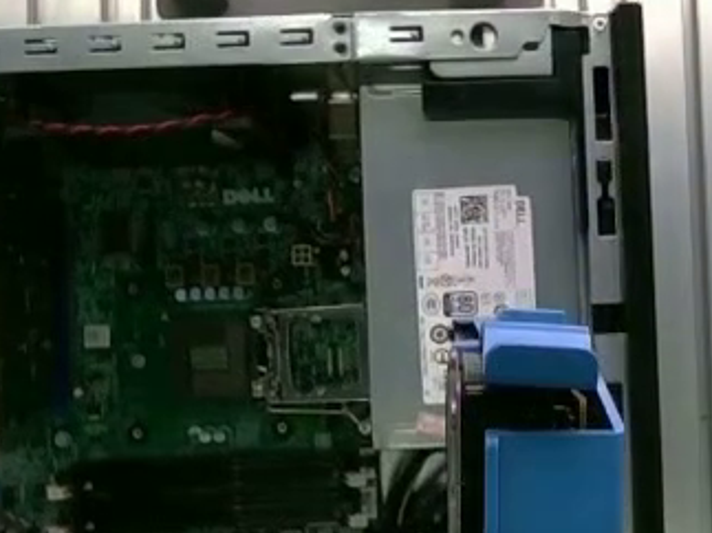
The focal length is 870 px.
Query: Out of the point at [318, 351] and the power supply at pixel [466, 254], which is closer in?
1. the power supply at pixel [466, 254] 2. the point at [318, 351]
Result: 1
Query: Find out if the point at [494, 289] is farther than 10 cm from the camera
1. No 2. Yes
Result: 2
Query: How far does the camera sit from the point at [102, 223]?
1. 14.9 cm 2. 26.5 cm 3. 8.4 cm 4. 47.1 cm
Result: 4
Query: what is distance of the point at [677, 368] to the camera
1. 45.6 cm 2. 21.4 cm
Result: 1
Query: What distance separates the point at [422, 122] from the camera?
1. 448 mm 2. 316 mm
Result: 2
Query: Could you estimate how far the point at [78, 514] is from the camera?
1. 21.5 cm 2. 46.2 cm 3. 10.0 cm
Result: 2
